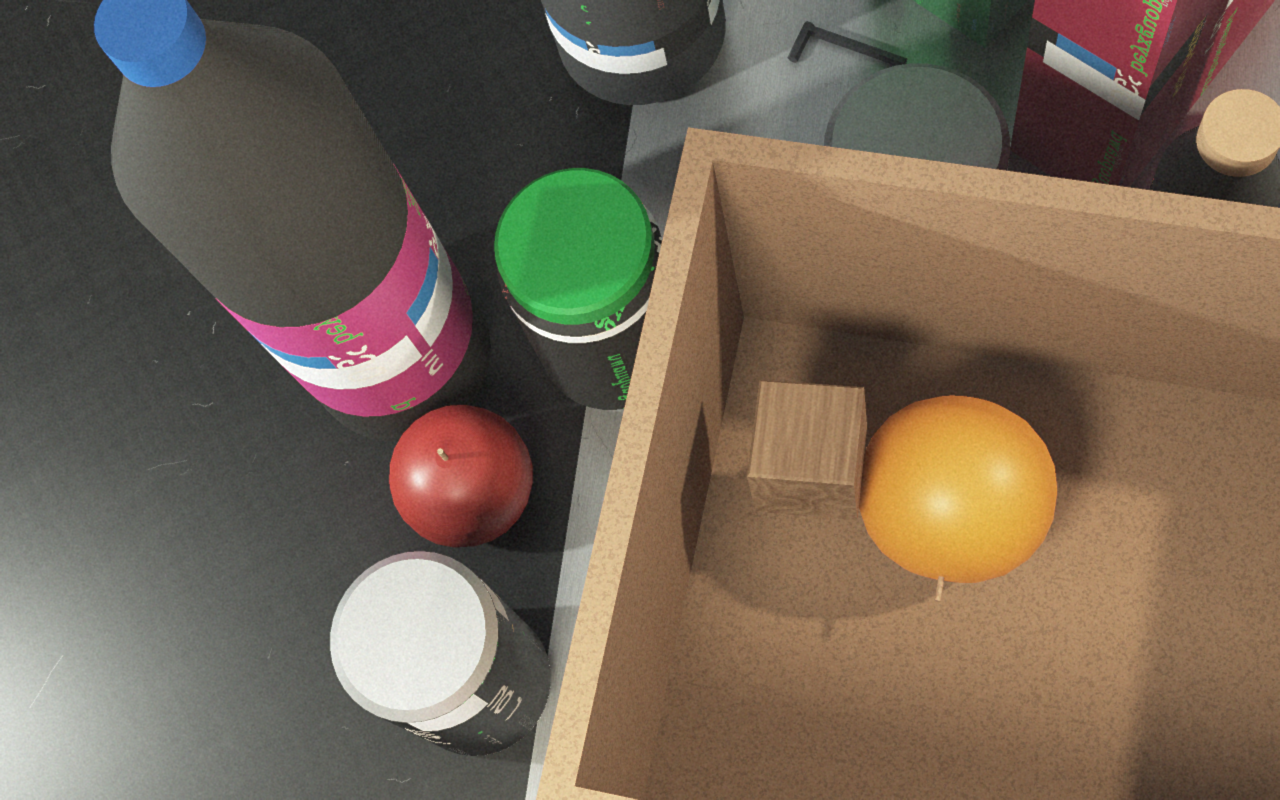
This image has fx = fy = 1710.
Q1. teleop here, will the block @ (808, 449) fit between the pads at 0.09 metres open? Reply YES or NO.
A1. YES

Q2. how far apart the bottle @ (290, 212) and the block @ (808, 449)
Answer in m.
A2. 0.225 metres

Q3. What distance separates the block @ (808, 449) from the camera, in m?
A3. 0.678 metres

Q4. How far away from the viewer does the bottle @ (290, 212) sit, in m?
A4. 0.586 metres

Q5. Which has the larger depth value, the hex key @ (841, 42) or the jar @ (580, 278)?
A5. The hex key

